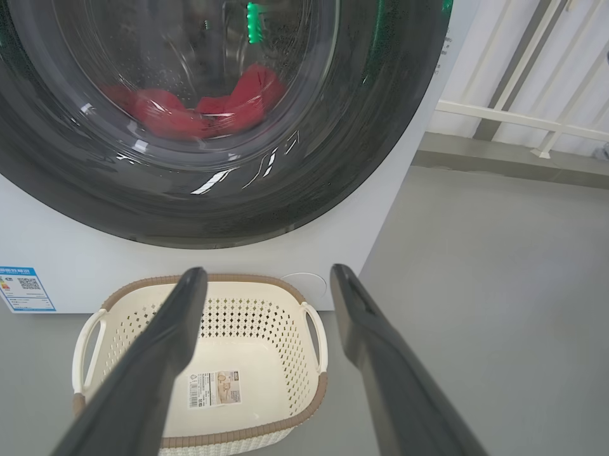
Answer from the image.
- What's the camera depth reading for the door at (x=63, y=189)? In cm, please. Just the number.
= 31.7
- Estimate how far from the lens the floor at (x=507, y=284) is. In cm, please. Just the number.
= 85.9
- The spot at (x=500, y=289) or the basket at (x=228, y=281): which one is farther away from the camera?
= spot at (x=500, y=289)
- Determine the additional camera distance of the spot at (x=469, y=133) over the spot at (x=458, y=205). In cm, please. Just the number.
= 51.6
